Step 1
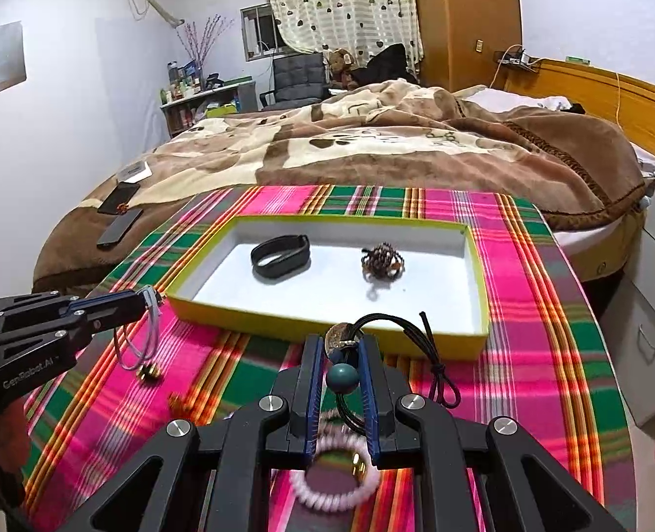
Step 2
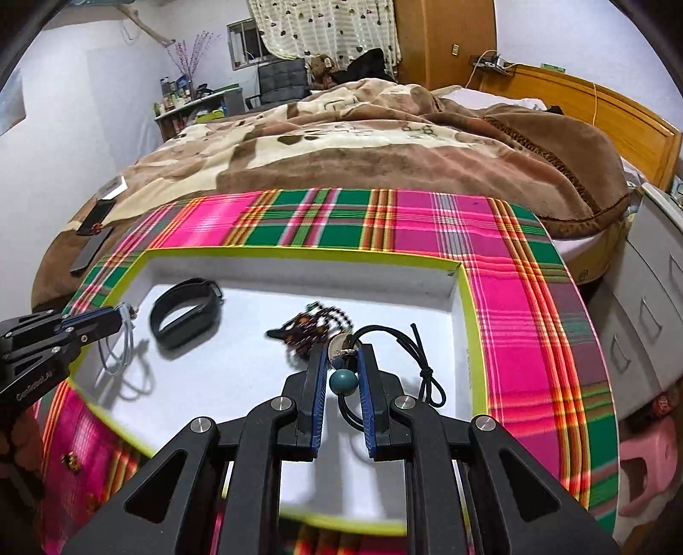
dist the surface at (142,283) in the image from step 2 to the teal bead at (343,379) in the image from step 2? 222mm
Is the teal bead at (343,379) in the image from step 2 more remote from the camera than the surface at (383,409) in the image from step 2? Yes
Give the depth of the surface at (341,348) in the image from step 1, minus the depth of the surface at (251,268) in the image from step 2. -72mm
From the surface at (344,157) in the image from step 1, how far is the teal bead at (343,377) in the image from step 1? 713mm
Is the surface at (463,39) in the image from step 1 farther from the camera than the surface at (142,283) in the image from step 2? Yes
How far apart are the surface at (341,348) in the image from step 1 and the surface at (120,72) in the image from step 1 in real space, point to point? 2466mm
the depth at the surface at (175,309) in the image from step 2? 191mm
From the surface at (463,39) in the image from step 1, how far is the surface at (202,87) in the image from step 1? 2130mm
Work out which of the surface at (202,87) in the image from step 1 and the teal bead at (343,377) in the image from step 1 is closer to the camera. The teal bead at (343,377) in the image from step 1
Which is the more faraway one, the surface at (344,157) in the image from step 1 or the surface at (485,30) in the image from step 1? The surface at (485,30) in the image from step 1
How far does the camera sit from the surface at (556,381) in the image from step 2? 121mm
